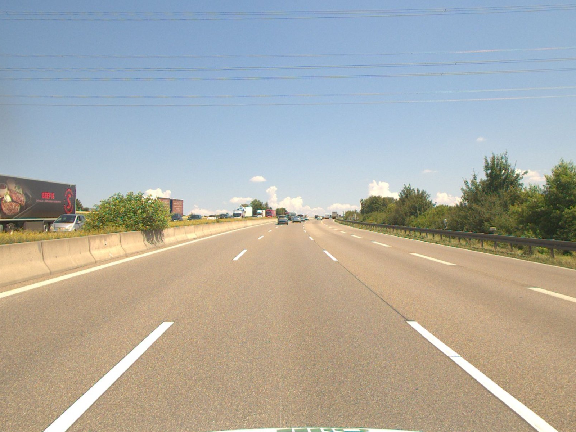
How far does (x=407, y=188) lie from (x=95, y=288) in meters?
64.2

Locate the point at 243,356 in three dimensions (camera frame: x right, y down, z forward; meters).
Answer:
(-0.49, 1.47, 6.36)

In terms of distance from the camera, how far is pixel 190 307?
9734 mm

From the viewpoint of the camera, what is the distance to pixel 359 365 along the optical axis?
6059 mm

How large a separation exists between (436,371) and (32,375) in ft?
12.9

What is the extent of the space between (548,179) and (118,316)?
27624mm

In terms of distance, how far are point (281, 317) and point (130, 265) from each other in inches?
383

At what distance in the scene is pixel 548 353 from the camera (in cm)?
666

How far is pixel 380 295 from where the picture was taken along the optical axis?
11396 mm

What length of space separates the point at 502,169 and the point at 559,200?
43.7ft

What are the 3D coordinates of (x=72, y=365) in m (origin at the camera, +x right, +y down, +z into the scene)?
(-2.20, 1.46, 5.96)

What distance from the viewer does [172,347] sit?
679 centimetres

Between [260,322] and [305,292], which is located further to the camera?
[305,292]

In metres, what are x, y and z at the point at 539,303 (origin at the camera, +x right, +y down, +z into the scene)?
(4.60, 1.53, 10.60)

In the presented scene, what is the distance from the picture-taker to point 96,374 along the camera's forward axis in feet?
18.5

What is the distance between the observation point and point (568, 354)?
6683mm

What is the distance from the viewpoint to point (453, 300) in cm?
1098

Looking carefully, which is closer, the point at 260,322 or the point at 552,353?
the point at 552,353

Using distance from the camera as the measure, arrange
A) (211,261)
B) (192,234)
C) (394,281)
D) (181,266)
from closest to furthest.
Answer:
(394,281)
(181,266)
(211,261)
(192,234)

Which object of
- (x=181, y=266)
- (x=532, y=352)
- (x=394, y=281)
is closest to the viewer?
(x=532, y=352)

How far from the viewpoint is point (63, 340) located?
23.2 feet

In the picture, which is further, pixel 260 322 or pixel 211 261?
pixel 211 261

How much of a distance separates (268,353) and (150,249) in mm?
19642
